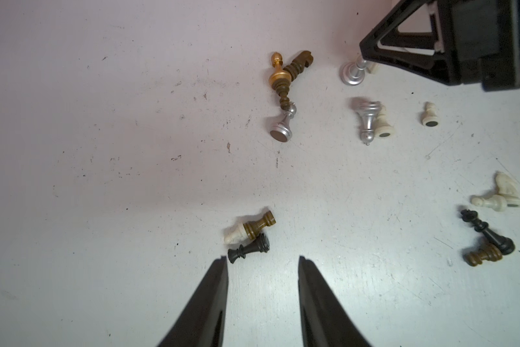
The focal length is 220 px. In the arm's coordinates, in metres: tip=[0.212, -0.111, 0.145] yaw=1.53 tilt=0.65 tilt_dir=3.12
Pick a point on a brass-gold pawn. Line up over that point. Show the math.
Brass-gold pawn: at (489, 252)
Where the gripper would land: (262, 227)
Error right in the picture ≈ 0.219 m
Error up in the picture ≈ -0.021 m
Picture right, in the arm's axes = (cos(yaw), sin(yaw)) = (cos(1.53), sin(1.53)) = (0.041, 0.999)
Picture up, in the arm's axes = (-sin(yaw), cos(yaw)) = (-0.999, 0.041)
Move = error right × picture right + error up × picture up = 0.219 × (0.041, 0.999) + (-0.021) × (-0.999, 0.041) = (0.030, 0.218) m
New position = tip + move = (0.212, -0.111) + (0.030, 0.218) = (0.242, 0.107) m
Distance to move = √(0.030² + 0.218²) = 0.220 m
Already lined up (within 0.02 m)? 0.220 ≥ 0.02, so no
